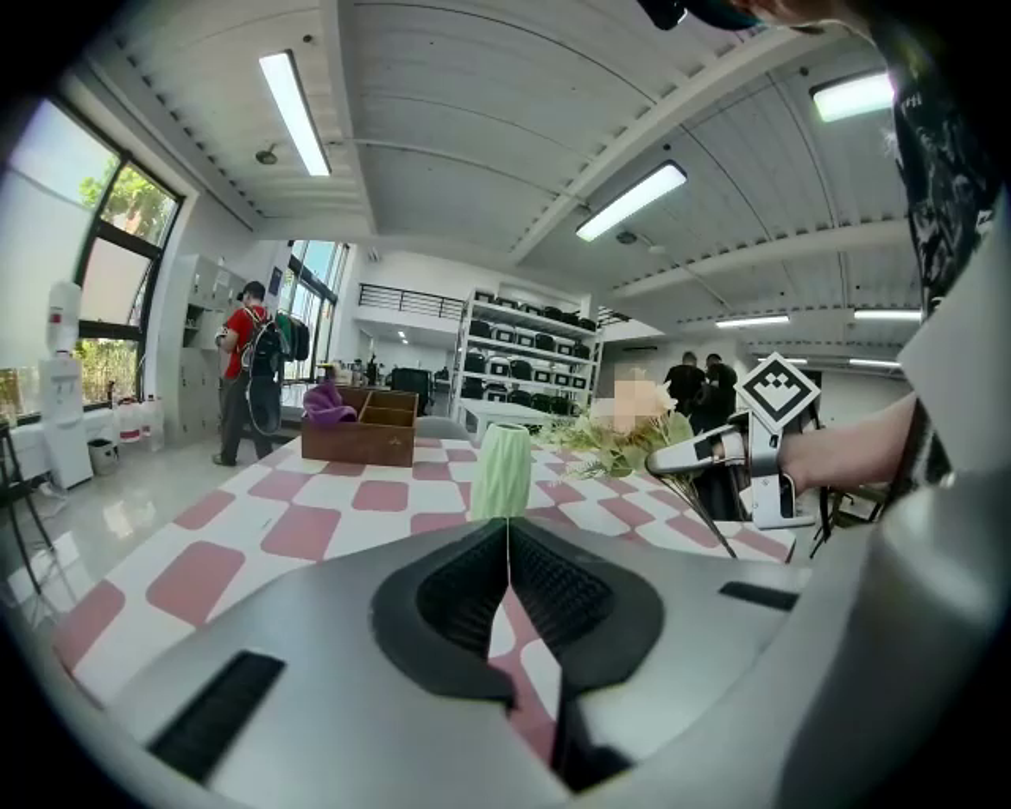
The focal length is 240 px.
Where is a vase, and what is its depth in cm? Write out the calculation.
Location: (503, 473)
Opposite edges: (474, 471), (529, 474)
Apparent size = √((529 - 474)² + (474 - 471)²) = 55 px
Physical size ≈ 4.9 cm
Depth = focal length × physical size / apparent size = 240 × 4.9 / 55 = 21.4 cm
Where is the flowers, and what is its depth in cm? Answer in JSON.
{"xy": [608, 447], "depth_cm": 27.0}
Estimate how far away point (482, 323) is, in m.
2.738
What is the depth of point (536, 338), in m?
3.027
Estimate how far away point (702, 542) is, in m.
0.232
